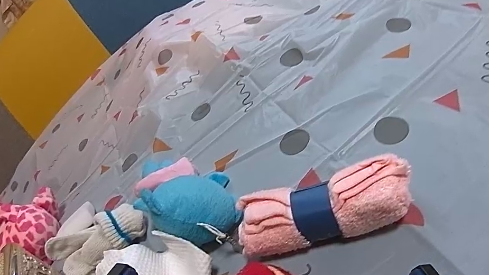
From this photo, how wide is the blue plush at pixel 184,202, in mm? 71 mm
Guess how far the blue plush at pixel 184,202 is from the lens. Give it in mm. 243 mm
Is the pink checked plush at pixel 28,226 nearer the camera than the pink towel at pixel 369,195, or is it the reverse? the pink towel
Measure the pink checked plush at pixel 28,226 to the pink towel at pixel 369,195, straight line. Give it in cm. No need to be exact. 44 cm
